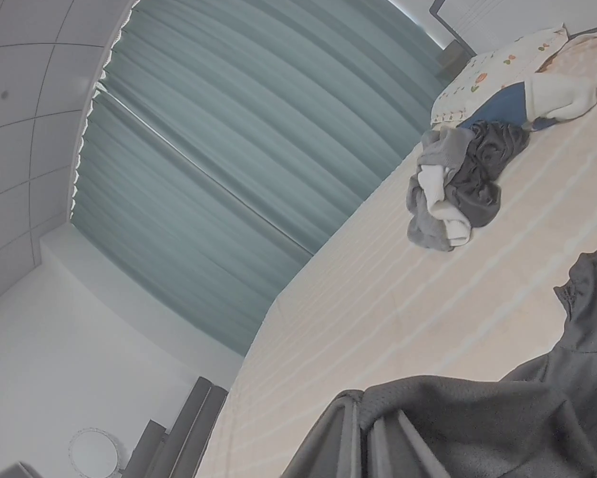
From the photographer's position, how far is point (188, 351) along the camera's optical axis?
2.443 metres

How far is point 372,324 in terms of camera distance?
44.7 centimetres

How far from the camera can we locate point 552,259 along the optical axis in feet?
0.595

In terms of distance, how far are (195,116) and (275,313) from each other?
1.516 m

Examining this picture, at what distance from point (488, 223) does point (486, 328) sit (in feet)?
0.647

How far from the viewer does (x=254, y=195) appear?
6.246ft

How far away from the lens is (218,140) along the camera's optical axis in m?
1.795

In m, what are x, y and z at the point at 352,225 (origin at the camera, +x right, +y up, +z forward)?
(0.267, 0.068, 1.216)

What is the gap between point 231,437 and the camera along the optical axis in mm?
685

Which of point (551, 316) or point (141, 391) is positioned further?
point (141, 391)

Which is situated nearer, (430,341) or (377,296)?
(430,341)

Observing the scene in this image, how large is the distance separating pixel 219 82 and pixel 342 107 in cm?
88.0

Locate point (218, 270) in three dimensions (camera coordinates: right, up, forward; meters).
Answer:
(-0.748, -0.275, 2.291)

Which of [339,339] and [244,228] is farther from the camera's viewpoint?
[244,228]

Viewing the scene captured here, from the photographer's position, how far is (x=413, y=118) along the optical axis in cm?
142.0

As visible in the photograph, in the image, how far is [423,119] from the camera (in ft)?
4.613

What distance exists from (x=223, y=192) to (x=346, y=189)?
0.948 m

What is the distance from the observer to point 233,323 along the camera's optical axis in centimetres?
254.3

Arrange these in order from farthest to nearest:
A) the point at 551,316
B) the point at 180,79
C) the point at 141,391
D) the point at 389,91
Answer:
the point at 141,391 > the point at 180,79 > the point at 389,91 > the point at 551,316

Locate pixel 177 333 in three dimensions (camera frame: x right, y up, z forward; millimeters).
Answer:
(-1349, -974, 2516)

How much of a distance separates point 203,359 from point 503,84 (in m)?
3.089

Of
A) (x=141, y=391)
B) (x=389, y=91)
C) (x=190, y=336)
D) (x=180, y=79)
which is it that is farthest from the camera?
(x=190, y=336)

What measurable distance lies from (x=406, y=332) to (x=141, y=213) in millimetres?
2538
